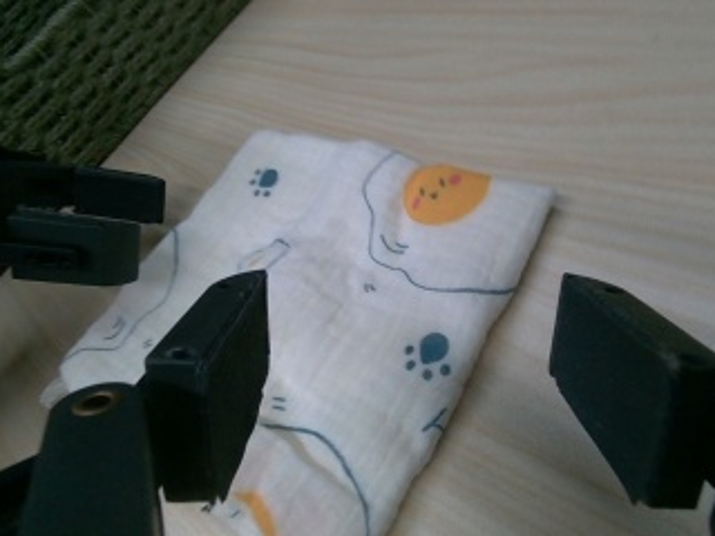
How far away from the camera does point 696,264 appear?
13.9cm

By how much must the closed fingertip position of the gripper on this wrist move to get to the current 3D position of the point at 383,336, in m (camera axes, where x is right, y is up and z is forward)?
(-0.002, -0.016, 0.045)

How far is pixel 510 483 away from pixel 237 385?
3.58 inches

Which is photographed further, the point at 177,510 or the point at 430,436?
the point at 177,510

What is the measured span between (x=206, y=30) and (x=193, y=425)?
358 millimetres

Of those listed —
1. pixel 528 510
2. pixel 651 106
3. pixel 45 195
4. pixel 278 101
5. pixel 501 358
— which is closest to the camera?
pixel 528 510

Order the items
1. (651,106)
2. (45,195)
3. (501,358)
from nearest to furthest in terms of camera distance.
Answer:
1. (501,358)
2. (651,106)
3. (45,195)

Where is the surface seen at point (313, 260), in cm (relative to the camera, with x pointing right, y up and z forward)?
(-1.6, 0.3, 17.9)

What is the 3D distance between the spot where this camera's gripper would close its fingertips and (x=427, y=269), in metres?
0.05

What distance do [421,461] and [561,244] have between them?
0.08 metres

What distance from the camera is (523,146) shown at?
0.616 ft

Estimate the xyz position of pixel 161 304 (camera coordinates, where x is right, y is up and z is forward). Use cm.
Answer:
(-8.2, -1.5, 20.3)

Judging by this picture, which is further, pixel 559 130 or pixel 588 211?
pixel 559 130

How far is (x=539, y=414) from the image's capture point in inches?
5.40

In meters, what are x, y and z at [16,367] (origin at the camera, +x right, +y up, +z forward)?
(-0.182, -0.053, 0.259)

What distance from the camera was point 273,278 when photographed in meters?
0.18

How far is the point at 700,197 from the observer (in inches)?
5.84

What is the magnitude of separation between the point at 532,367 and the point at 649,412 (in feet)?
0.25

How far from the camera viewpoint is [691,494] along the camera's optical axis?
68 mm

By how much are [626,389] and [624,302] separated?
16mm

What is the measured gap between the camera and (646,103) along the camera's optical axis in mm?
174

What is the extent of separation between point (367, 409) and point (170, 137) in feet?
0.79

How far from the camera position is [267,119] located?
10.82 inches

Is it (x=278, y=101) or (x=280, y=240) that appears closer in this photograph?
(x=280, y=240)

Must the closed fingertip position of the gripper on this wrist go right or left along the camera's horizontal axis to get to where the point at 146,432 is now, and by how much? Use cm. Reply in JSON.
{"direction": "left", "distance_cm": 3.6}

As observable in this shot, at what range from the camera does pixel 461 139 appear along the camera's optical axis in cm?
20.4

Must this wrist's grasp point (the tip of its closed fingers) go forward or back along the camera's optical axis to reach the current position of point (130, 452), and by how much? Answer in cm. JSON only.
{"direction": "back", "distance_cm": 5.8}
